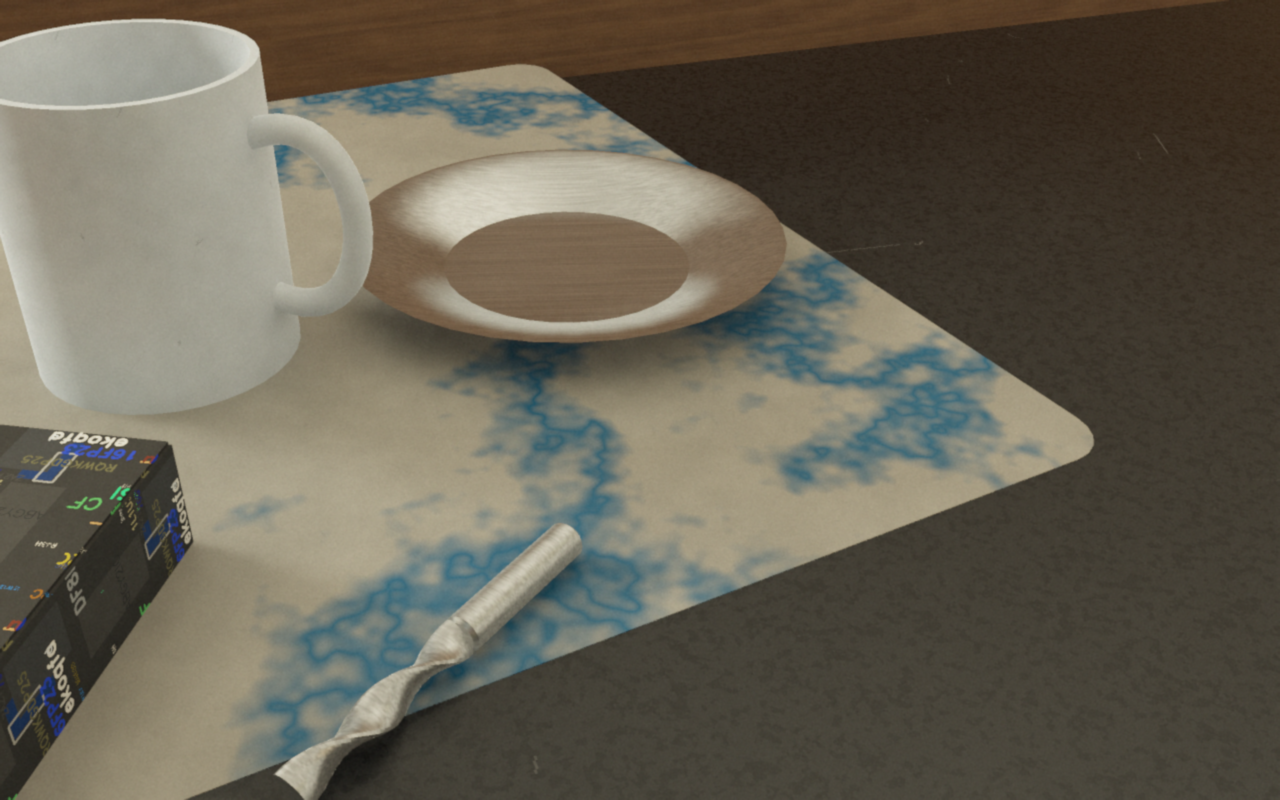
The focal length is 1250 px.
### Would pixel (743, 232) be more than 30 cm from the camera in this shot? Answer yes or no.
yes

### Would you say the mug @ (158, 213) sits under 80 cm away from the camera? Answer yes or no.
yes

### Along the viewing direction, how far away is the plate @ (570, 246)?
52.4 cm

